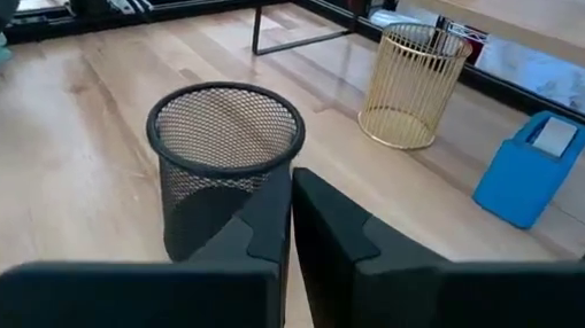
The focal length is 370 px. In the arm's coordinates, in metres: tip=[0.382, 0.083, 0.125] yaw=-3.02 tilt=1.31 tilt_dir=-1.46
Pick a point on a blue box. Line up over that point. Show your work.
Blue box: at (531, 168)
Where the gripper would land: below the picture
Error right in the picture ≈ 0.195 m
Error up in the picture ≈ 0.126 m
Picture right, in the arm's axes = (cos(yaw), sin(yaw)) = (cos(-3.02), sin(-3.02)) = (-0.993, -0.121)
Picture up, in the arm's axes = (-sin(yaw), cos(yaw)) = (0.121, -0.993)
Move = error right × picture right + error up × picture up = 0.195 × (-0.993, -0.121) + 0.126 × (0.121, -0.993) = (-0.178, -0.149) m
Target = tip + move = (0.382, 0.083) + (-0.178, -0.149) = (0.204, -0.066) m
Length of the move = √((-0.178)² + (-0.149)²) = 0.232 m
Lined up already (within 0.02 m)? 0.232 ≥ 0.02, so no
